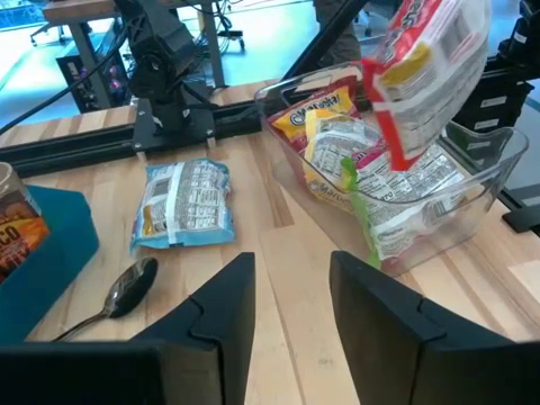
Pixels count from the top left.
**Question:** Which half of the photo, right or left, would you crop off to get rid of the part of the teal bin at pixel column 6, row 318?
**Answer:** left

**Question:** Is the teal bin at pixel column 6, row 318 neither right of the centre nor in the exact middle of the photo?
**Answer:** yes

